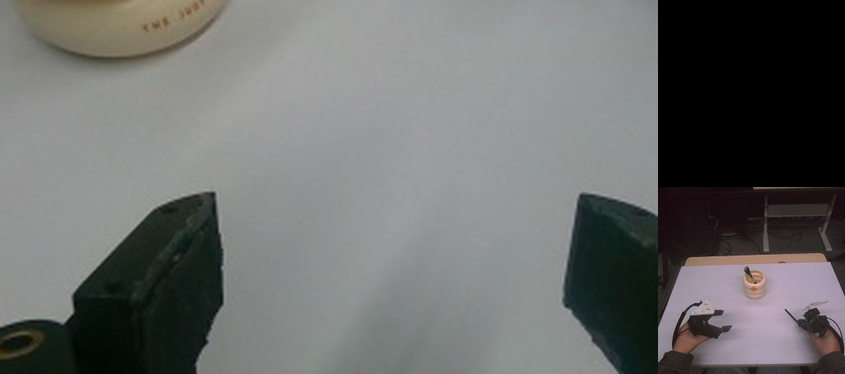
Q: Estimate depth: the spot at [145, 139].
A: It's 228 millimeters away.
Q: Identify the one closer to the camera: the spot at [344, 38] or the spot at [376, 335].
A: The spot at [376, 335].
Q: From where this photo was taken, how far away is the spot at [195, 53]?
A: 258 millimeters, roughly.
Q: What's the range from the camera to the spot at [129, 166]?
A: The spot at [129, 166] sits about 221 millimeters away.
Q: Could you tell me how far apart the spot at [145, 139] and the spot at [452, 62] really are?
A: My estimate is 145 millimeters.
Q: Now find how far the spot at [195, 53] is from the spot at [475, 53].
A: roughly 135 millimeters
